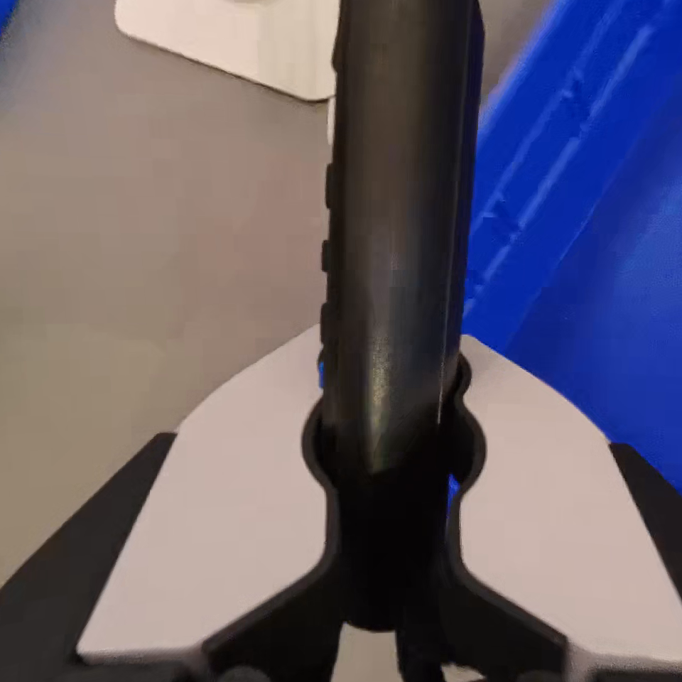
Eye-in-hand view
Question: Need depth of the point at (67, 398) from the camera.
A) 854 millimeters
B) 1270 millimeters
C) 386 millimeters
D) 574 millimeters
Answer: C

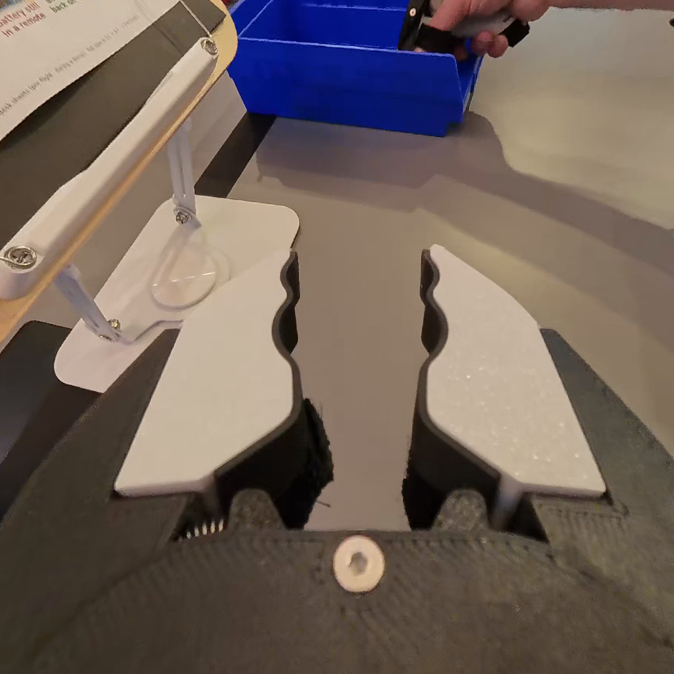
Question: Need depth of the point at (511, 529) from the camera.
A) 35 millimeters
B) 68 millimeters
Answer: B

